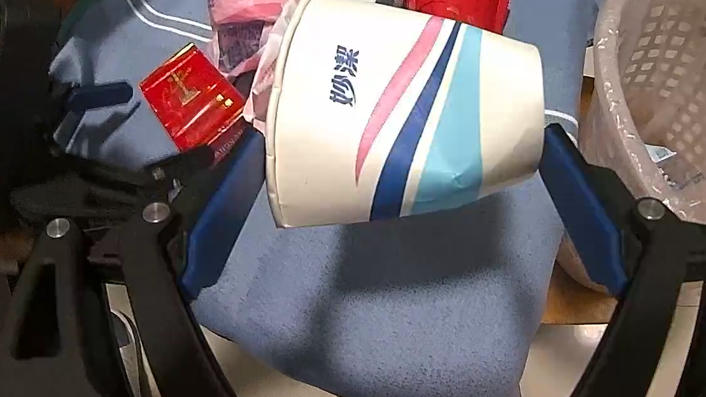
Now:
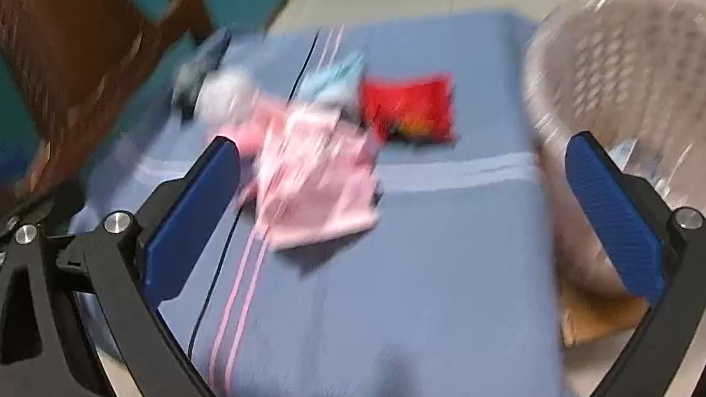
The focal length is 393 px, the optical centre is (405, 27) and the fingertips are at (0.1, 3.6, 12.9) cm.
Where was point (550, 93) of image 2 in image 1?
[616, 48]
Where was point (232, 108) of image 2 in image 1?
out of view
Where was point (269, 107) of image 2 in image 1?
out of view
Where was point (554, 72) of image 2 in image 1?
[625, 28]
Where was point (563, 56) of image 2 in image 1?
[638, 15]
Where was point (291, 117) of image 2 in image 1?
out of view
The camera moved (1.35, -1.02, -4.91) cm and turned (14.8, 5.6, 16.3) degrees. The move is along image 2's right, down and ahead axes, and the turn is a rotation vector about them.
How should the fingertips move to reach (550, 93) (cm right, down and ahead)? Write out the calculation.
Same point in image 1: (616, 48)
Lens distortion: too large to triangulate
Depth ≈ 30.1 cm
Right of the camera ≈ 11.8 cm
Down from the camera ≈ 5.3 cm
From the fingertips = (right, down, depth) - fingertips = (11.8, 5.3, 30.1) - (0.1, 3.6, 12.9) = (11.7, 1.7, 17.2) cm
Between the fingers? no
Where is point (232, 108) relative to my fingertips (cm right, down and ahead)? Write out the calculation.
Same point in image 1: out of view, so can't triangulate
Depth ≈ 32.2 cm
Right of the camera ≈ -15.5 cm
Down from the camera ≈ 7.2 cm
From the fingertips = (right, down, depth) - fingertips = (-15.5, 7.2, 32.2) - (0.1, 3.6, 12.9) = (-15.6, 3.6, 19.3) cm
Between the fingers? no
